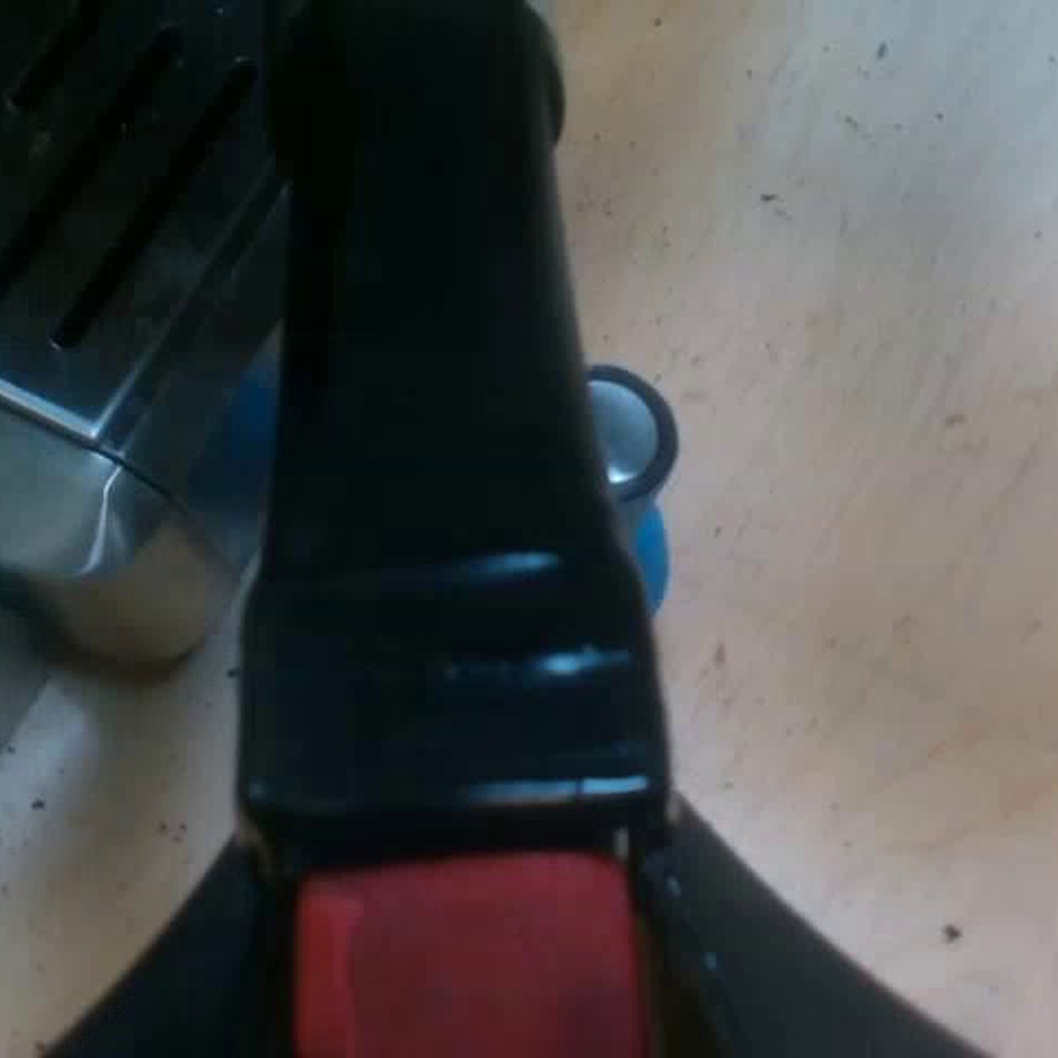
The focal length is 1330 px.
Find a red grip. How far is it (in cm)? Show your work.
Location: (497, 957)
Opposite edges: (296, 955), (635, 955)
Apparent span = 635 - 296 = 339 px
True span ≈ 2.1 cm
Depth = focal length · true span / apparent span = 1330 · 2.1 / 339 = 8.2 cm
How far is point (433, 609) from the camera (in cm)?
8.9
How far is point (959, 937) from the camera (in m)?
0.26
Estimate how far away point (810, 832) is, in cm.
26.3
